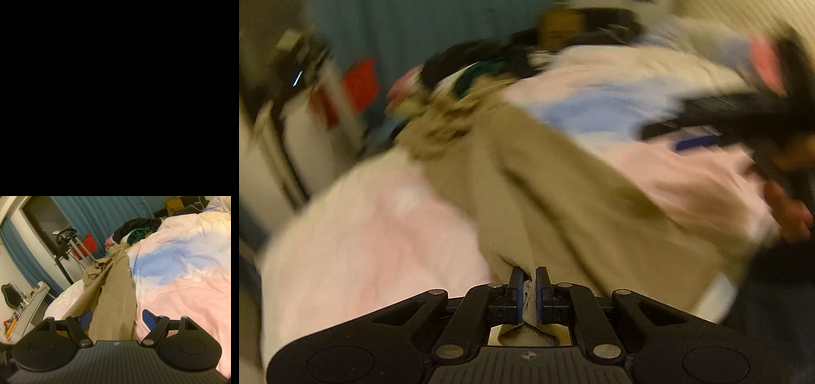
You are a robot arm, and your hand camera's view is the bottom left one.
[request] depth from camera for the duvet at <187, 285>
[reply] Maybe 22.8 centimeters.
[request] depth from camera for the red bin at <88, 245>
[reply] Maybe 115.0 centimeters.
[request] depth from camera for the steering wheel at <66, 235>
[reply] Maybe 101.6 centimeters.
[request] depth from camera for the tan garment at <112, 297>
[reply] Maybe 33.8 centimeters.
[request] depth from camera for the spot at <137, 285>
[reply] Maybe 33.9 centimeters.
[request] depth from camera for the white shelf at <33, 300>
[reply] Maybe 118.7 centimeters.
